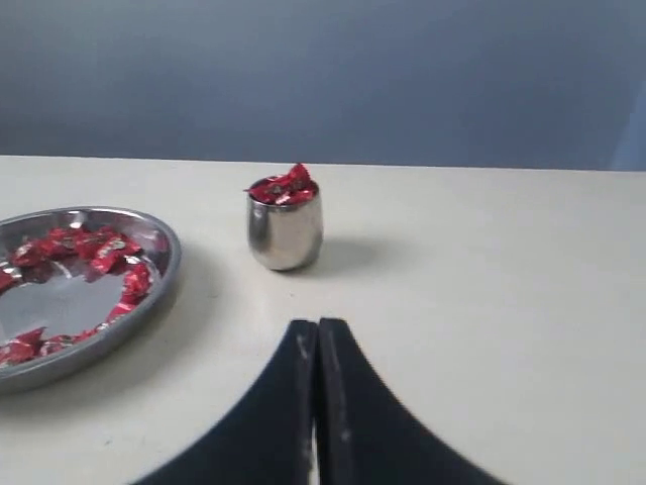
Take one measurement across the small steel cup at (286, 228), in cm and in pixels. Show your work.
Real span ≈ 7.0 cm
Edge pixels: (247, 234), (322, 224)
Span in the image = √((322 − 247)² + (234 − 224)²) = 76 px
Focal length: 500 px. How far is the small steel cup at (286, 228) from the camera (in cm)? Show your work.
Distance = focal length × real span ÷ span in the image = 500 × 7.0 ÷ 76 = 46.1 cm
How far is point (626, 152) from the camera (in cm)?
91.3
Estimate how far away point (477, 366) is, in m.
0.37
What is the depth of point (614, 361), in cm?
37.1
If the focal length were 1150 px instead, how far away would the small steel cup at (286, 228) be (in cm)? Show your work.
Distance = focal length × real span ÷ span in the image = 1150 × 7.0 ÷ 76 = 105.9 cm
